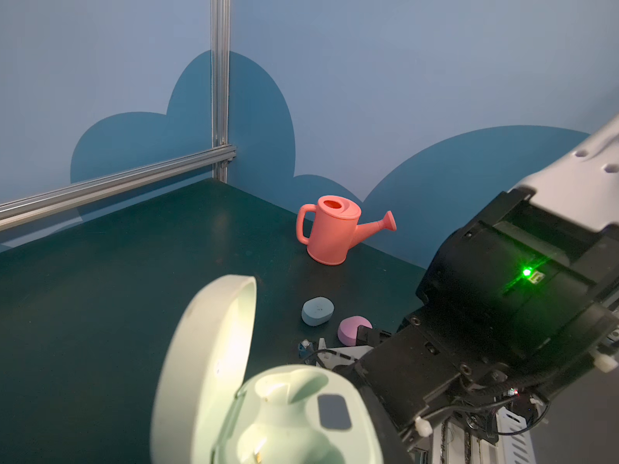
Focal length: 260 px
- lens-to-spot at pixel [47, 205] distance (cm): 43
- the spot at pixel [523, 387] distance from the spot at pixel [15, 205] (cm): 66
- the spot at pixel [419, 443] range from camera (cm): 16
- further back: the spot at pixel [346, 267] or the spot at pixel [523, 387]: spot at pixel [346, 267]
- the spot at pixel [315, 181] depth (cm): 71
- sensor-to-spot at pixel [94, 438] distance (cm): 24
- distance camera to the spot at pixel [15, 205] (cm): 40
- Euclidean the spot at pixel [346, 267]–the spot at pixel [419, 443] (cm): 43
